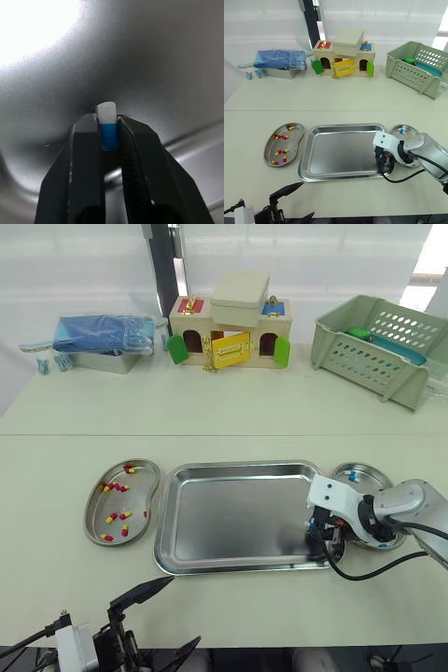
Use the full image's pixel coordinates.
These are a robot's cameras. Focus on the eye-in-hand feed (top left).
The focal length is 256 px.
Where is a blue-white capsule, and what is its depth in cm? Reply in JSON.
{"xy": [107, 122], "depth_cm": 10.2}
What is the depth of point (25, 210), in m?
0.10
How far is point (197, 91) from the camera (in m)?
0.11
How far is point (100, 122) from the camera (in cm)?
10.2
